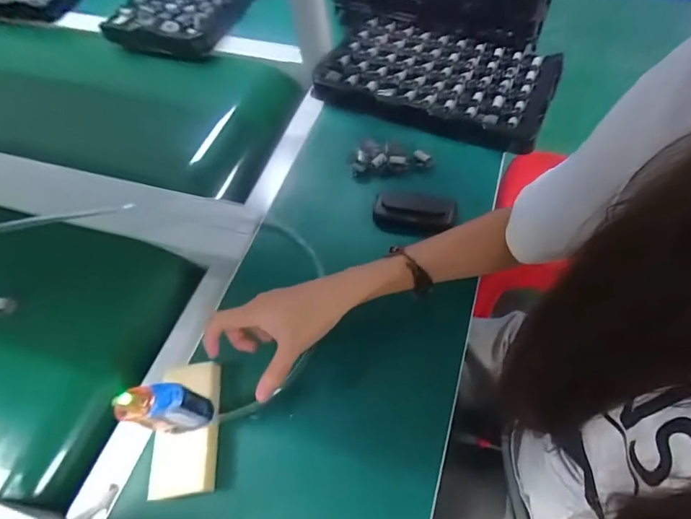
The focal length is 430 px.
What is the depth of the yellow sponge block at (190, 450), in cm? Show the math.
Opposite edges: (192, 364), (180, 497)
Real span: about 13.3 cm
Apparent span = sqrt((192 - 180)^2 + (497 - 364)^2) = 134 px
Distance = focal length * real span / apparent span = 430 * 13.3 / 134 = 42.7 cm
